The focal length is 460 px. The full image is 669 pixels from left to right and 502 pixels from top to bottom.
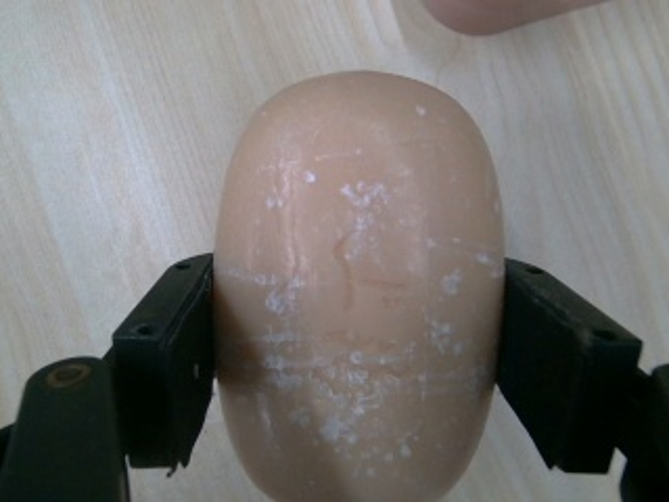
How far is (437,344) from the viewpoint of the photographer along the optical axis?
0.072 m

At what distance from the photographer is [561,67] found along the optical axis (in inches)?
6.00

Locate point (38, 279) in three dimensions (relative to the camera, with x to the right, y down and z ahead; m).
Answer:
(-0.098, 0.009, 0.144)

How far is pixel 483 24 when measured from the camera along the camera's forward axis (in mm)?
142

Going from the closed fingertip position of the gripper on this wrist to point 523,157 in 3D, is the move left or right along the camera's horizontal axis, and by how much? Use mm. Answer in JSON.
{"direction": "right", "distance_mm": 59}

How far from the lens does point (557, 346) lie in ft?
0.234

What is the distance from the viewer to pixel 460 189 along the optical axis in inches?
2.86

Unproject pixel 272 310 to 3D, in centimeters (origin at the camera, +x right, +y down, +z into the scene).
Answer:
(-1.0, 0.9, 7.2)

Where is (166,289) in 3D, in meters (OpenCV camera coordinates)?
(-0.029, 0.007, 0.076)

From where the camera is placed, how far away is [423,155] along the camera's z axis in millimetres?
71

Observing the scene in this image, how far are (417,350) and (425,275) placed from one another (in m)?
0.012

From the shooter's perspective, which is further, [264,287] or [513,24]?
[513,24]

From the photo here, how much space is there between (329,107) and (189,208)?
3.45 inches

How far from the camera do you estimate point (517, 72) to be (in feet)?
0.498

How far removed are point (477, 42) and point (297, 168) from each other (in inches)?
4.36

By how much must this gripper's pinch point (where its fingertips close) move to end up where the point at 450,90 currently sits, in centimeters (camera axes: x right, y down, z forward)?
(3.6, -5.9, 3.8)

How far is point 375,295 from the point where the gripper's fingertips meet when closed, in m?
0.044

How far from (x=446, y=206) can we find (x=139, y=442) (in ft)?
0.192

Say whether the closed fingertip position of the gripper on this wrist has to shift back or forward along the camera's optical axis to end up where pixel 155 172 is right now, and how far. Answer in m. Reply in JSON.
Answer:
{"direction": "forward", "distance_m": 0.033}

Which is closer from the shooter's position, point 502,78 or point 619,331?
point 619,331

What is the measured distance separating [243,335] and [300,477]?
2.5 centimetres

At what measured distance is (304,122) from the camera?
7.3 centimetres

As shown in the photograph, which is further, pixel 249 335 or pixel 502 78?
pixel 502 78

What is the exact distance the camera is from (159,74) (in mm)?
147

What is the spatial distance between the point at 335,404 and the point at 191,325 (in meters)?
0.026
